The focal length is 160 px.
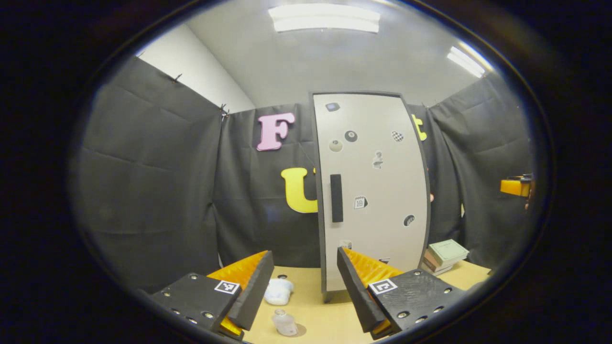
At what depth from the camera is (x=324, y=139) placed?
55.0cm

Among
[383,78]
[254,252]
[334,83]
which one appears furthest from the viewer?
[334,83]

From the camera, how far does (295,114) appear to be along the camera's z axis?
51.21 inches

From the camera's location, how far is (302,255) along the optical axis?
961 mm

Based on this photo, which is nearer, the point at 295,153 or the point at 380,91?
the point at 380,91

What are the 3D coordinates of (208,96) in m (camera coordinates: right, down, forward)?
(-1.374, -1.243, 1.580)

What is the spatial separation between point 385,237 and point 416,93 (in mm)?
3122

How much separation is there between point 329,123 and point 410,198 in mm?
442

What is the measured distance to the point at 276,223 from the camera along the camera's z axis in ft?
3.358

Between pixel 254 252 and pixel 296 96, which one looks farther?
pixel 296 96

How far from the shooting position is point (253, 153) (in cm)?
120.1

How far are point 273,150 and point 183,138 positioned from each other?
0.756 m

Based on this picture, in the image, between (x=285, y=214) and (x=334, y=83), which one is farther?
(x=334, y=83)

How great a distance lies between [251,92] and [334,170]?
3.314 meters

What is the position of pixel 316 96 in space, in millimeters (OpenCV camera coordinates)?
(48, -395, 608)

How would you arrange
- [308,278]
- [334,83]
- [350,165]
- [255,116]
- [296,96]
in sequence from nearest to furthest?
[350,165], [308,278], [255,116], [334,83], [296,96]

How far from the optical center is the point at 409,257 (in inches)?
15.77

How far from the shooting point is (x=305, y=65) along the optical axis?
2.054m

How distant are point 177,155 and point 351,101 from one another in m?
1.147

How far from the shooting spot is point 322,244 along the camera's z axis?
0.472 m

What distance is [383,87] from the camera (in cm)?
217.0

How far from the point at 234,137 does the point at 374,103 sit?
46.90 inches

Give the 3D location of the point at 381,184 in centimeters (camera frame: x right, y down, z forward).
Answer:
(25.7, 4.3, 47.3)
